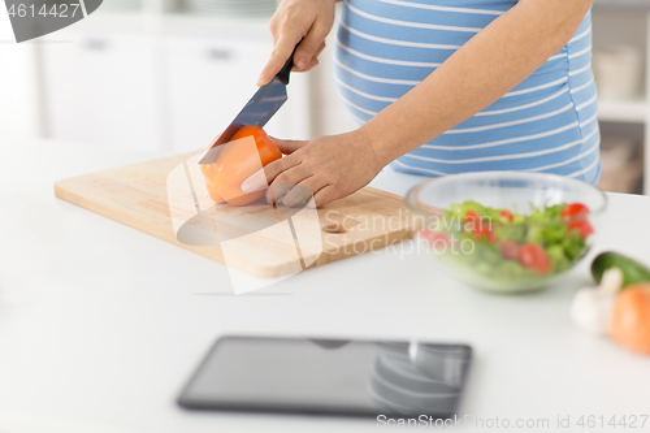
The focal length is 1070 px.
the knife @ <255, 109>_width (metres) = 0.036
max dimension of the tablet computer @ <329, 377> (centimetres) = 24.2
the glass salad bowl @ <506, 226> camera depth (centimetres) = 101.1
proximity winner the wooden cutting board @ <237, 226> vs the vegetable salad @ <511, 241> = vegetable salad
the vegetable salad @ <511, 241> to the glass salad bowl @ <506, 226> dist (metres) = 0.015
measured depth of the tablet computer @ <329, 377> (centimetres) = 94.4
